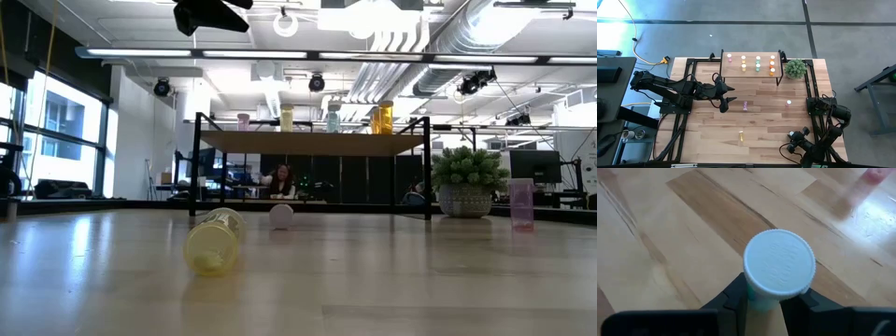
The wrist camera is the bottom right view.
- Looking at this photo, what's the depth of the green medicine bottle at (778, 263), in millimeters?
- 60 millimeters
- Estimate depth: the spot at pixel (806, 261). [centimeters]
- 6.1 centimeters
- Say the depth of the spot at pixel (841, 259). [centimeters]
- 13.1 centimeters
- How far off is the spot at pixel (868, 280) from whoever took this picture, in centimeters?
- 12.4 centimeters
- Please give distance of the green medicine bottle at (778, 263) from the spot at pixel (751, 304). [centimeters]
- 5.4 centimeters
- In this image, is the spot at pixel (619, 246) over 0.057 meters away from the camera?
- yep
